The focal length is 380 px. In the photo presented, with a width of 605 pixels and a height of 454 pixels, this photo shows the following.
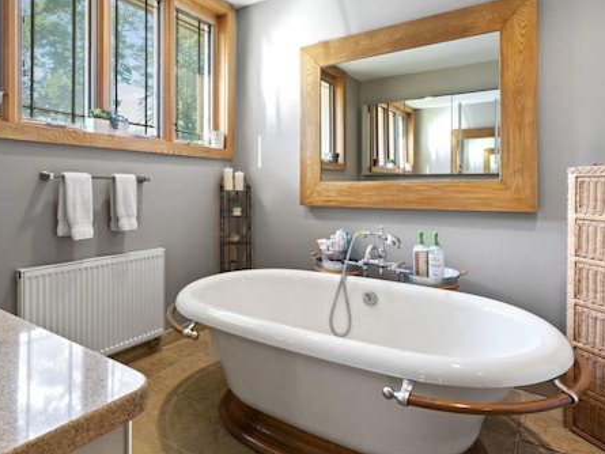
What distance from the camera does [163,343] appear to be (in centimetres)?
263

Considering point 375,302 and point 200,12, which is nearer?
point 375,302

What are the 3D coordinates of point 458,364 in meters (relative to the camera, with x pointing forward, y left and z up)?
(1.15, -0.45, -0.39)

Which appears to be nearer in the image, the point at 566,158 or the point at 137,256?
the point at 566,158

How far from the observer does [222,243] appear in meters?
2.97

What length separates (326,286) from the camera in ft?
7.13

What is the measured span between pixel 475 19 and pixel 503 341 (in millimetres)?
1667

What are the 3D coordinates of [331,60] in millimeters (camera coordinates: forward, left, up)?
(2536, -191, 1135)

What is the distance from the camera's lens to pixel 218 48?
2.95 meters

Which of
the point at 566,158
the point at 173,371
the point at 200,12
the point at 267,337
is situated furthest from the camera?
the point at 200,12

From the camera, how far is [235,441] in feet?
5.63

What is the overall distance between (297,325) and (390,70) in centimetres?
168

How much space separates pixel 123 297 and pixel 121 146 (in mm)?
911

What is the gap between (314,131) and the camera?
2658mm

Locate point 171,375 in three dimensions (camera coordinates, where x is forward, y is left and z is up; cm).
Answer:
(225, 76, -86)

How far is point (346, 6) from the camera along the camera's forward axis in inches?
97.5

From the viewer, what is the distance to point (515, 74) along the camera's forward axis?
201 cm

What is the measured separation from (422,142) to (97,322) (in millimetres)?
2175

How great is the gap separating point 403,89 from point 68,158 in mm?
2036

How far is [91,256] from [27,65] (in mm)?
1097

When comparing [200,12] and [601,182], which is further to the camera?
[200,12]

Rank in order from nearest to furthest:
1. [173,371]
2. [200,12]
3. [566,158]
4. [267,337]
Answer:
1. [267,337]
2. [566,158]
3. [173,371]
4. [200,12]

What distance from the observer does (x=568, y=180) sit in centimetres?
177
